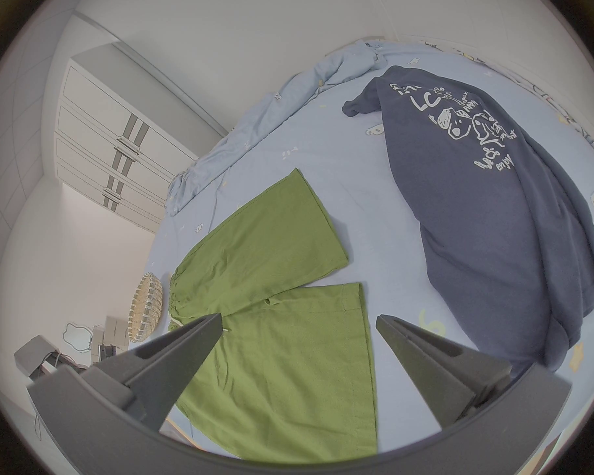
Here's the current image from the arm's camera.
distance to the spot at pixel (370, 152) minus distance to the spot at pixel (288, 359) = 7.7 cm
the spot at pixel (262, 83) depth beyond the spot at pixel (444, 178) = 92.8 cm
depth at the spot at pixel (360, 187) = 25.2 cm
depth at the spot at pixel (344, 385) = 14.5 cm
3D dist the spot at pixel (262, 83) to the spot at pixel (370, 152) = 147.2 cm
the spot at pixel (302, 209) depth from viewpoint = 29.6 cm
